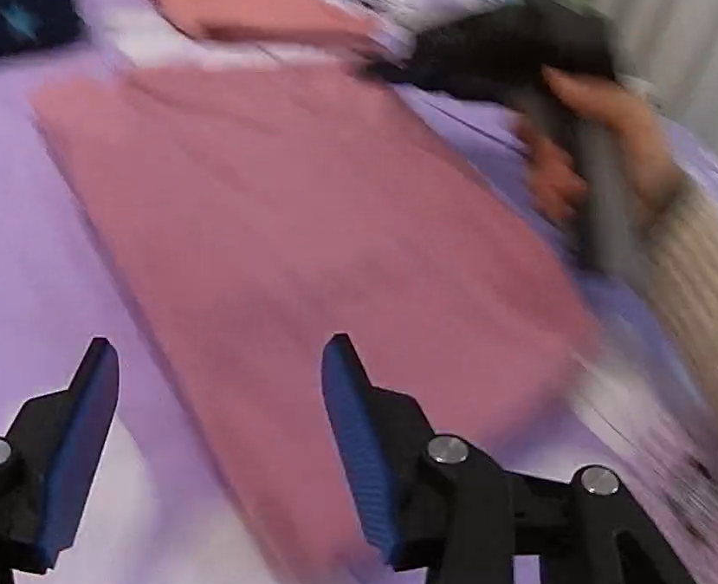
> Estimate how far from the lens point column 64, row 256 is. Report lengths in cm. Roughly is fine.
Looks like 22 centimetres.
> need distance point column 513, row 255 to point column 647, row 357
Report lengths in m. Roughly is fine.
0.13 metres
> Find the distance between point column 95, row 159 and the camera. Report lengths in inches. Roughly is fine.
10 inches or so.
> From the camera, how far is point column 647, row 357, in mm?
It's roughly 304 millimetres from the lens.
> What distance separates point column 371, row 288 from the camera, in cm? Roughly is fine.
The depth is 25 centimetres.
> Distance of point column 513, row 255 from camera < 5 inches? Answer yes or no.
no
